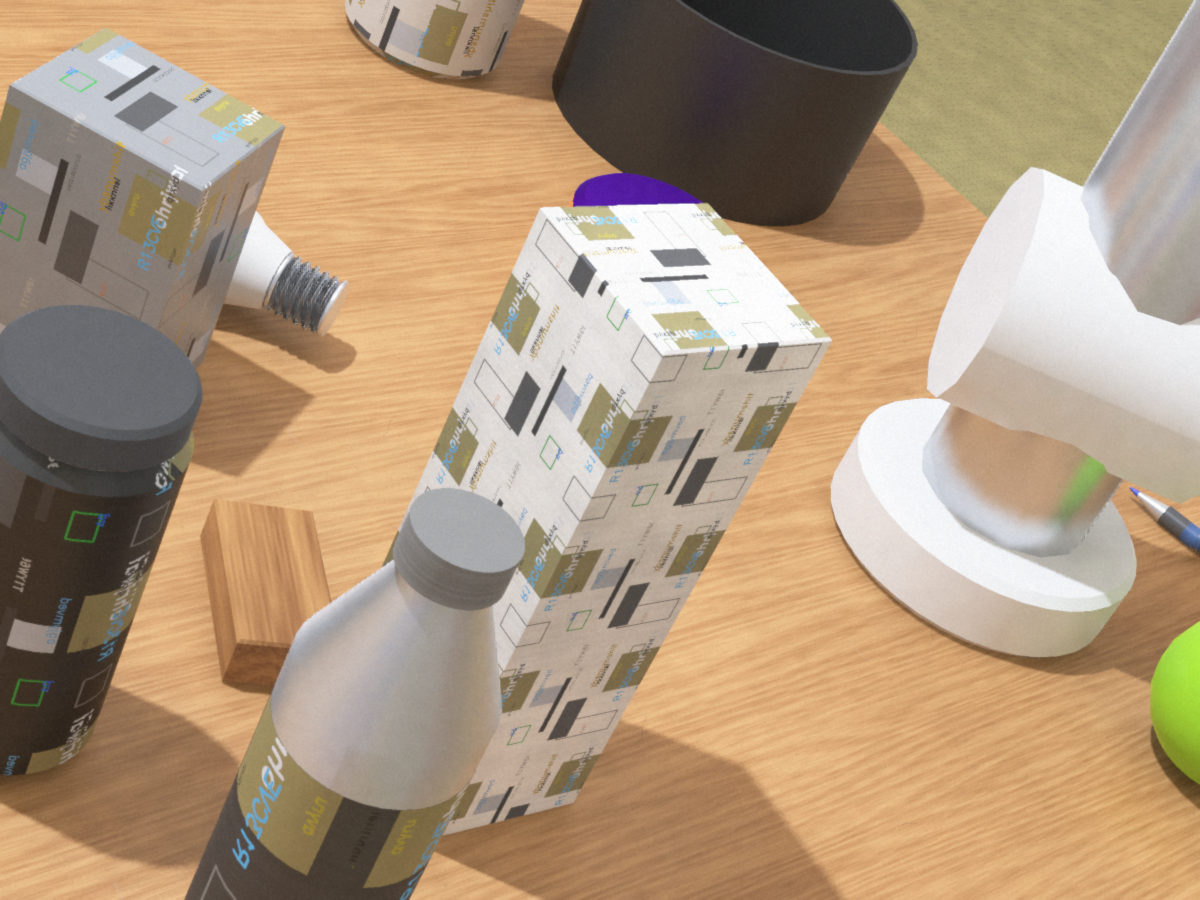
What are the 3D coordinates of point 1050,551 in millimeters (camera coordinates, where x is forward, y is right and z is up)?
(893, 187, -42)

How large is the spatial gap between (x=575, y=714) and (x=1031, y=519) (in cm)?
27.4

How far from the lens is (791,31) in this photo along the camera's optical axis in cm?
119.2

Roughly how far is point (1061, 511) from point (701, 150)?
0.292m

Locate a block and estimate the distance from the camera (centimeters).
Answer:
(260, 584), 72.0 centimeters

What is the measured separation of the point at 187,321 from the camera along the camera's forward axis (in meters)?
0.784

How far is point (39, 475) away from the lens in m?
0.569

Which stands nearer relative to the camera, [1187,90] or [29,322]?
[29,322]

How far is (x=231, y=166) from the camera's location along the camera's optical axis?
73.7cm

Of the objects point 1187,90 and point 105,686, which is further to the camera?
point 1187,90

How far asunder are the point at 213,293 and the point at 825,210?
43.6 centimetres

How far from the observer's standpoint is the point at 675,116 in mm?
1061

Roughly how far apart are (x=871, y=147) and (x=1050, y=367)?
0.425 meters

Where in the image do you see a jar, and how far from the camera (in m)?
(80, 511), 0.575 m

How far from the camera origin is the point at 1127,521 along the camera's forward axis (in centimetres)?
101.4

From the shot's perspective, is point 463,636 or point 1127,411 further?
point 1127,411

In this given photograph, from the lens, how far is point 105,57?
759 millimetres

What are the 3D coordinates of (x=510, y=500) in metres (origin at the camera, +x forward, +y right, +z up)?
(0.631, -0.026, -0.015)

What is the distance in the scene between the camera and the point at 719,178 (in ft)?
3.528
